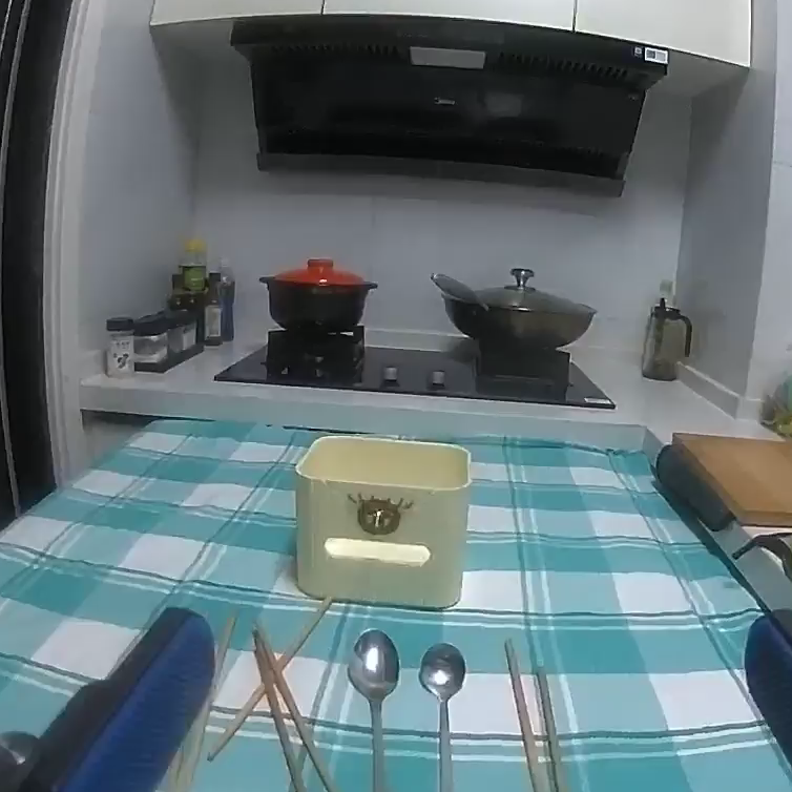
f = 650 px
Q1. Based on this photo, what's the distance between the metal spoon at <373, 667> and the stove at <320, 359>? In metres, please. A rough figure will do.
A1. 0.9m

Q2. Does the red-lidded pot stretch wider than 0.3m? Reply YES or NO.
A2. NO

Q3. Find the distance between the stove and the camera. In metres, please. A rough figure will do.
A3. 1.3m

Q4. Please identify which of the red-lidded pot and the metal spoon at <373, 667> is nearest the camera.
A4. the metal spoon

